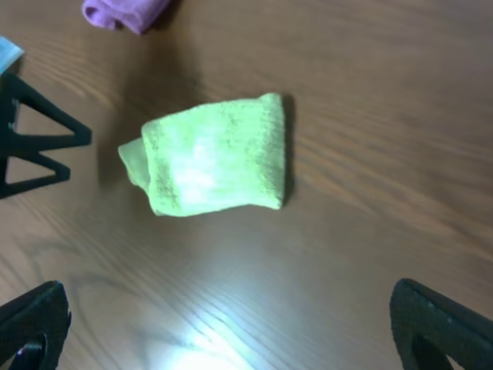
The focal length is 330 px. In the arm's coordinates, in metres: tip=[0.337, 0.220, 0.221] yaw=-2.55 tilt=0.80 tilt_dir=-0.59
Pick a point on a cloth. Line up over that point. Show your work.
Cloth: at (218, 154)
Where the gripper would land: (317, 292)
Offset right in the picture: about -0.081 m
Offset up in the picture: about 0.128 m
Picture right, in the arm's axes = (cos(yaw), sin(yaw)) = (cos(-2.55), sin(-2.55)) = (-0.830, -0.558)
Picture up, in the arm's axes = (-sin(yaw), cos(yaw)) = (0.558, -0.830)
Move = offset right * picture right + offset up * picture up = -0.081 * (-0.830, -0.558) + 0.128 * (0.558, -0.830) = (0.139, -0.061) m
New position = tip + move = (0.337, 0.220) + (0.139, -0.061) = (0.476, 0.159) m
Length of the move = sqrt(0.139^2 + (-0.061)^2) = 0.152 m
Lined up to begin with (within 0.02 m)? 0.152 >= 0.02, so no
